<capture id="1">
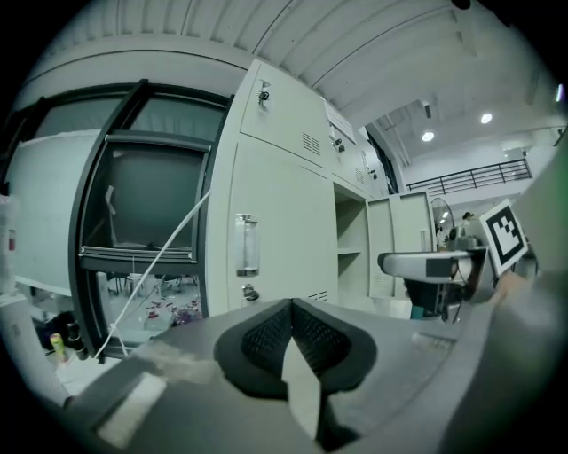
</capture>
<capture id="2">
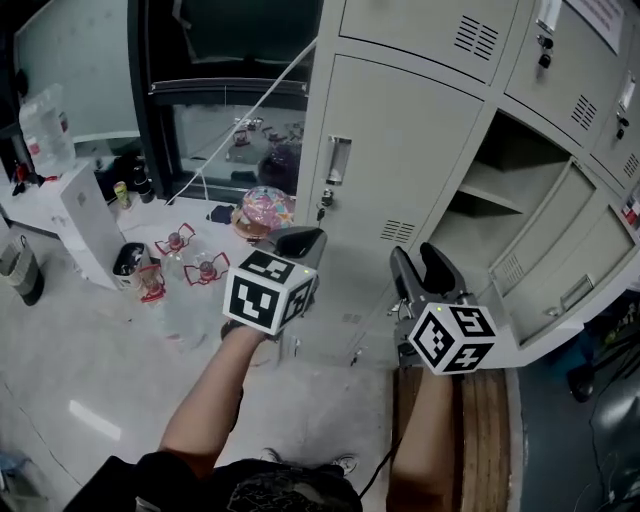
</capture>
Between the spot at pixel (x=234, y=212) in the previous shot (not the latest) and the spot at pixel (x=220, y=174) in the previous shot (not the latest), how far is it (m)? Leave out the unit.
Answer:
0.073
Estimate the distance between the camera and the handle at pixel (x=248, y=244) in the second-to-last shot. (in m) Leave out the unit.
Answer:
0.228
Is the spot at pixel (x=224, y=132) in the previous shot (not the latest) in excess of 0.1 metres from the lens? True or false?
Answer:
true
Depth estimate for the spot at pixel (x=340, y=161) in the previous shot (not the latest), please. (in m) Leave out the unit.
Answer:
0.441
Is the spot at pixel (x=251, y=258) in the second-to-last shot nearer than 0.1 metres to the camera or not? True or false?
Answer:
false
